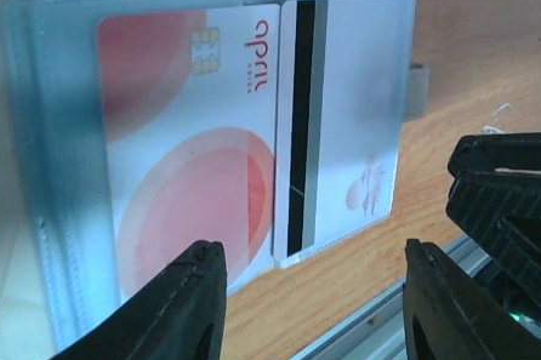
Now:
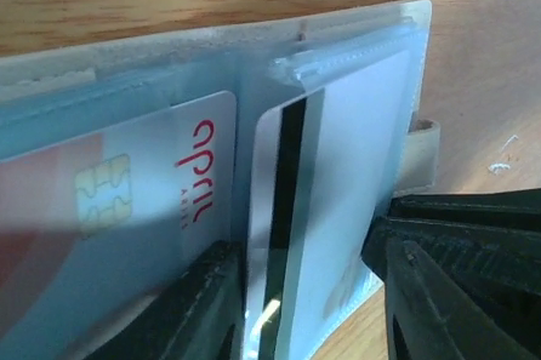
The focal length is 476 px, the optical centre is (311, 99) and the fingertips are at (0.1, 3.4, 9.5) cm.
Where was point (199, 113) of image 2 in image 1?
[259, 14]
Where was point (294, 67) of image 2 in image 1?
out of view
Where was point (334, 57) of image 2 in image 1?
out of view
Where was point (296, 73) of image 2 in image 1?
out of view
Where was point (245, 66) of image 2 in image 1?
out of view
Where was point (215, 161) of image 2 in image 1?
[268, 51]
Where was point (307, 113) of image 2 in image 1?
[316, 12]
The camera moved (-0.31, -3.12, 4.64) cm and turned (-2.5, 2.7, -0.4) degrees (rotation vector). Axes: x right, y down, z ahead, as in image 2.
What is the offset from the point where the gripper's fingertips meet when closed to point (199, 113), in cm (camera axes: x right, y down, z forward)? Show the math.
Same point in image 1: (259, 14)
Lens distortion: small
Without the rotation = (259, 14) rotated by (2.5, -2.7, 0.4) degrees = (236, -9)
Disparity in y = -9 - 113 = -122 px
Pixels from centre = -9 - 99 = -108 px
Depth = (focal length * move down - pixels from centre * move ahead) / disparity = (476 * (-3.12) - (-108) * 4.64) / (-122) = (-1485.12 - (-501.12)) / (-122) = -984 / (-122) = 8.1 cm
Right of the camera = (x - centre x) * depth / focal length = (199 - 311) * 8.1 / 476 = -1.9 cm
Down from the camera = (y - centre y) * depth / focal length = (113 - 99) * 8.1 / 476 = 0.2 cm
From the fingertips = (right, down, depth) - fingertips = (-1.9, 0.2, 8.1) - (0.1, 3.4, 9.5) = (-2.0, -3.2, -1.4) cm
Is that point where the fingertips would close? no
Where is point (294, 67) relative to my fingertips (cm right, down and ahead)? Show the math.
Same point in image 1: out of view, so can't triangulate
Estimated depth ≈ 8.7 cm
Right of the camera = (x - centre x) * depth / focal length = (294 - 311) * 8.7 / 476 = -0.3 cm
Down from the camera = (y - centre y) * depth / focal length = (67 - 99) * 8.7 / 476 = -0.6 cm
From the fingertips = (right, down, depth) - fingertips = (-0.3, -0.6, 8.7) - (0.1, 3.4, 9.5) = (-0.4, -4.0, -0.8) cm
Is that point where the fingertips would close? no
